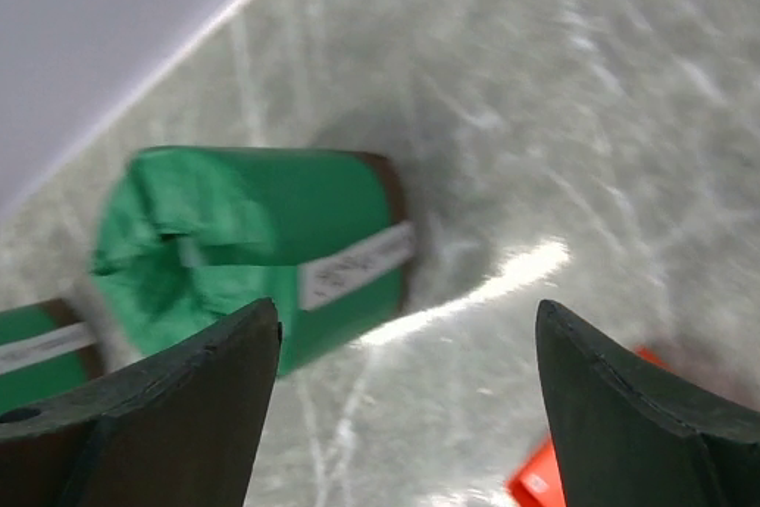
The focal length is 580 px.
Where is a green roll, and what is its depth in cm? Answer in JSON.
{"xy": [210, 229], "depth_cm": 22.6}
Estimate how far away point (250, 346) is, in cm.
12.4
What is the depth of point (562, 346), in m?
0.118
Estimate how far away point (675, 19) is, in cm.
24.5
